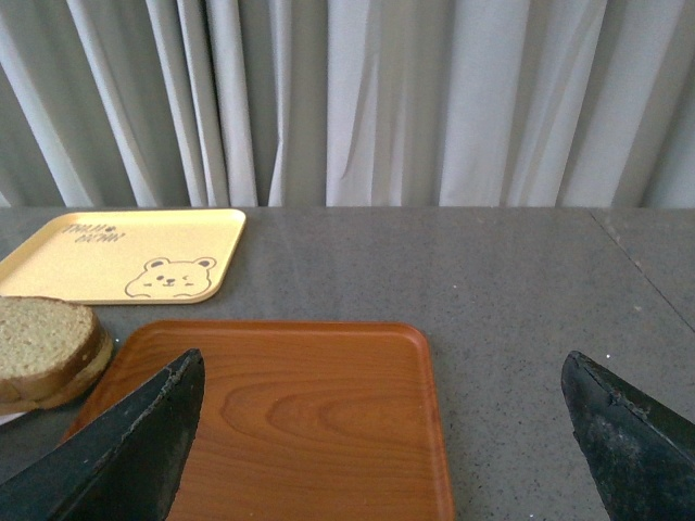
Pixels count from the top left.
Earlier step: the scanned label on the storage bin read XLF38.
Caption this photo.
A robot gripper faces two trays and some bread on a grey table in front of pale curtains.
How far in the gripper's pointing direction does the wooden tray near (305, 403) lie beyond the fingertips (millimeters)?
194 millimeters
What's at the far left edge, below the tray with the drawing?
Slices of bread
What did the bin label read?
XLF38
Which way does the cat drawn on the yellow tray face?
It's a bear, not a cat.
